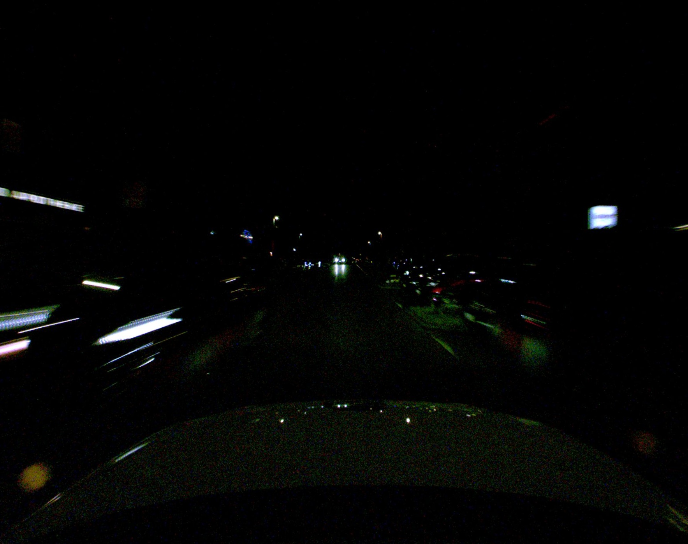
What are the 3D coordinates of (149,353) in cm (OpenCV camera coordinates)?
(-182, 76, 363)

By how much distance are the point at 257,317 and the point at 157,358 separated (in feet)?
8.44

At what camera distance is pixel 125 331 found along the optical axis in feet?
11.6

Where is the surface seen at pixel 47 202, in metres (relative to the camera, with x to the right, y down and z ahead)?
(-11.73, -2.71, 15.10)

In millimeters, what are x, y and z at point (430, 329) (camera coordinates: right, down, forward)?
(1843, 1198, 7983)

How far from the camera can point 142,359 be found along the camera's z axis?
3.47 metres

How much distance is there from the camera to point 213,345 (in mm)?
4191

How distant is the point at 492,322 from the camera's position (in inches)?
204

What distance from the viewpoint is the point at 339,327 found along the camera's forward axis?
8.37 meters

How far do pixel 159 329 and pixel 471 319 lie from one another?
5138 mm

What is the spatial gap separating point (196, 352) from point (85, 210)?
56.9ft

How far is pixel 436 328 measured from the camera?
802cm

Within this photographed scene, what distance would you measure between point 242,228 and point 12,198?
20.6 metres

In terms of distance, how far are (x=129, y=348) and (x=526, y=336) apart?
12.3 feet

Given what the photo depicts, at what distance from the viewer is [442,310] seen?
9843 millimetres

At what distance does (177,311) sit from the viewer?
3923 mm

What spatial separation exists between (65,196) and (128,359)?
16377 millimetres

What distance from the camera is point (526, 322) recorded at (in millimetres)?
3696
